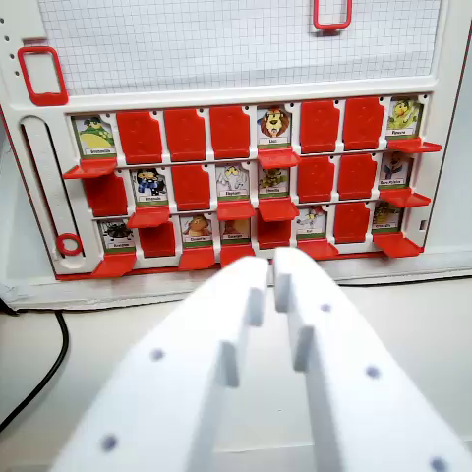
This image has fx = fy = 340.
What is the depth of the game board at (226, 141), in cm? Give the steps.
Real size ≈ 30.9 cm
Endpoints: (10, 141), (447, 141)
Apparent size = 447 - 10 = 437 px
Distance from the camera = focal length · real size / apparent size = 340 · 30.9 / 437 = 24.0 cm
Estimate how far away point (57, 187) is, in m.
0.25
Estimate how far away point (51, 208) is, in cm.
25.7
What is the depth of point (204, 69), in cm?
22.3
